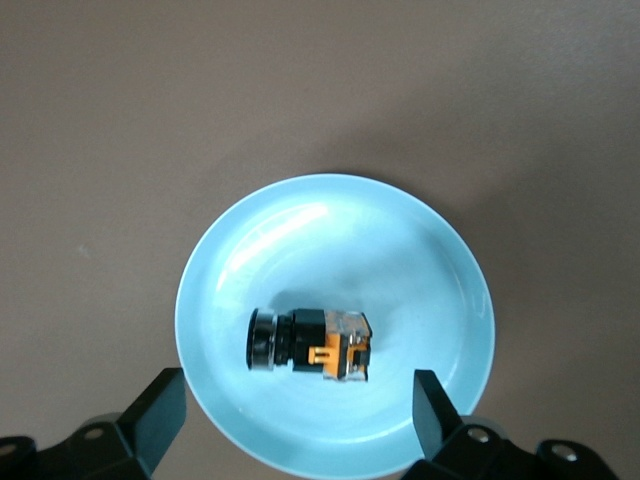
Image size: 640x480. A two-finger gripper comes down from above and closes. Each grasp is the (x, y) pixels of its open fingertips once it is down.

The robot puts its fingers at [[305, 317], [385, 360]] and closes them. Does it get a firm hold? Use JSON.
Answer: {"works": false, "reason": "finger_hits_object"}

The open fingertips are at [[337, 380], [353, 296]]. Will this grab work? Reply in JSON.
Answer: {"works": true}

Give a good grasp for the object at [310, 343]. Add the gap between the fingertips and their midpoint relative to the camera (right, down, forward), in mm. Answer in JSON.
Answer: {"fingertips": [[309, 375], [316, 292]], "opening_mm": 52, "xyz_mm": [-6, 53, 228]}

